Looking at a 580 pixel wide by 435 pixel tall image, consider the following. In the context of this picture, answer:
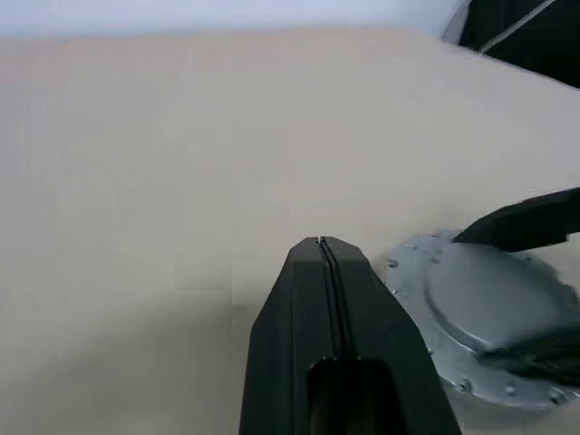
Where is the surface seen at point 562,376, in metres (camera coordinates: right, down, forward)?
(0.101, 0.059, 0.128)

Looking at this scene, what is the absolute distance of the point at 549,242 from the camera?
173 millimetres

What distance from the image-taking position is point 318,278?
71 mm

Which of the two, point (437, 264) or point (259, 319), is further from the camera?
point (437, 264)

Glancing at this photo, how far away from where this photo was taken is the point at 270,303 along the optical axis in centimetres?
7.0

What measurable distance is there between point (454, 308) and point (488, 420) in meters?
0.046

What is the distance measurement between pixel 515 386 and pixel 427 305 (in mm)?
43

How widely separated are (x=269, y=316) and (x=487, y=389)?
0.113 meters

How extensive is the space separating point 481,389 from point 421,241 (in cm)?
7.8

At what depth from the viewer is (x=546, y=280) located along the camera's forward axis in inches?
6.51

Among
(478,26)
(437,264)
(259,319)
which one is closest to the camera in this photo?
(259,319)

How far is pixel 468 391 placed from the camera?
0.132 metres

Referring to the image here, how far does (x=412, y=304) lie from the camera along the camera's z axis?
15.9cm

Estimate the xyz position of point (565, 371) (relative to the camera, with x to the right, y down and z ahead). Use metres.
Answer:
(0.101, 0.057, 0.127)

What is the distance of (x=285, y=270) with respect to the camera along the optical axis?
7.7 centimetres

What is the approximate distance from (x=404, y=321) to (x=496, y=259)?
0.451 ft

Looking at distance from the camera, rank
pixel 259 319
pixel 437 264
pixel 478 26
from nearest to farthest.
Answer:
pixel 259 319 → pixel 437 264 → pixel 478 26

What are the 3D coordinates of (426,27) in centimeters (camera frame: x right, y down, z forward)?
(32.2, -44.2, 81.8)

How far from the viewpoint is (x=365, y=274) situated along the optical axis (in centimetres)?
7.2

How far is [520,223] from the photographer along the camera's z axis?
0.555 ft

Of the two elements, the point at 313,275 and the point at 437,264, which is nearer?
the point at 313,275
